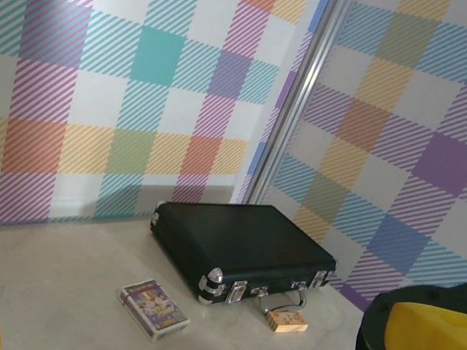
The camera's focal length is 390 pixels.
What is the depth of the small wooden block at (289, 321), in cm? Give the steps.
Actual span: about 6.3 cm
Opposite edges: (266, 321), (305, 321)
Apparent span = 305 - 266 = 39 px
Depth = focal length * actual span / apparent span = 390 * 6.3 / 39 = 63.0 cm
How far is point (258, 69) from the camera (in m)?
0.80
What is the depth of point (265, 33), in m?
0.76
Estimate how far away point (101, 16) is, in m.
0.56
